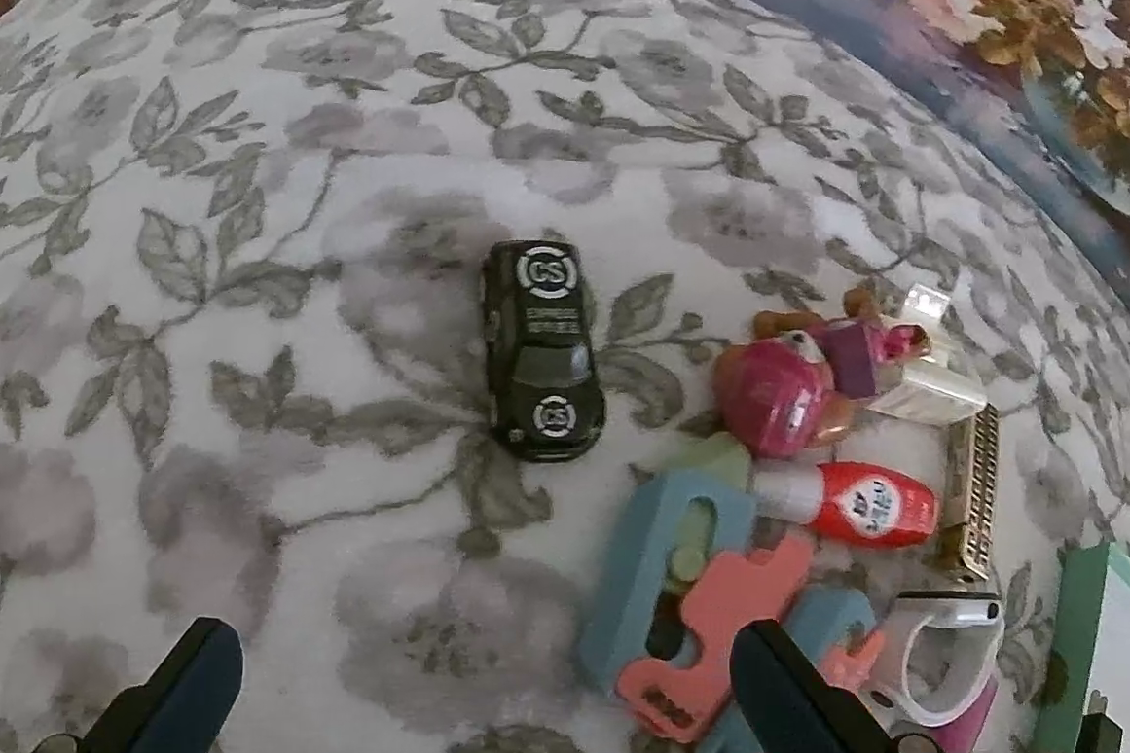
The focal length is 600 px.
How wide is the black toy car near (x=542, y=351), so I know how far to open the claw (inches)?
about 1.3 inches
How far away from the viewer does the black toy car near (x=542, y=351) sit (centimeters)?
about 16.8 centimeters
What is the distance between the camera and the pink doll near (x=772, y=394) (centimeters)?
about 16.0 centimeters
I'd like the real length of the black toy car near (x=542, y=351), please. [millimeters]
about 68 millimeters
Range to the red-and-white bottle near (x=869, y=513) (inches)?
about 6.5 inches
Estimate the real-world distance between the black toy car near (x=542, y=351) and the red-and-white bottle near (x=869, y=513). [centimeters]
about 11.9 centimeters
